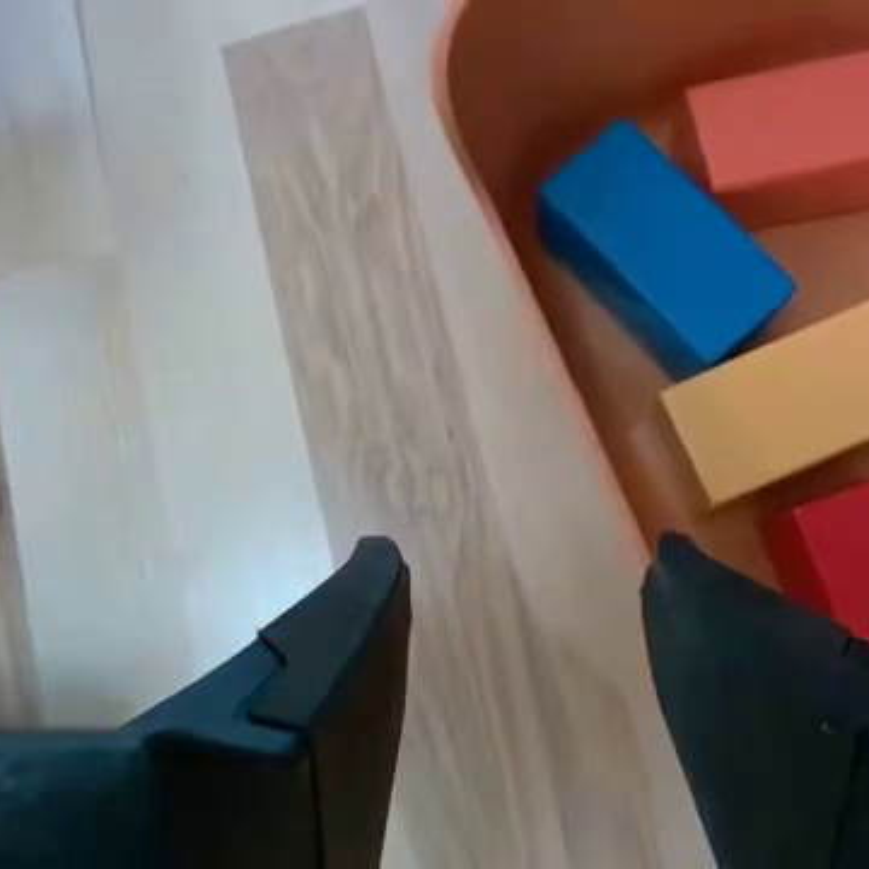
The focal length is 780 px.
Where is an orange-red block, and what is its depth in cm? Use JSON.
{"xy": [826, 133], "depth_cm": 18.7}
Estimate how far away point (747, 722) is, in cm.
7.5
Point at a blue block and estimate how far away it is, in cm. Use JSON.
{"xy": [640, 232], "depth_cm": 18.6}
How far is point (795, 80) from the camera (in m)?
0.19
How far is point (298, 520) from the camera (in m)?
0.21
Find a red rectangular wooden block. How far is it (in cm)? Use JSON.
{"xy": [855, 544], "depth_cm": 16.9}
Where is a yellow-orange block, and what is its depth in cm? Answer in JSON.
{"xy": [821, 389], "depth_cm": 17.5}
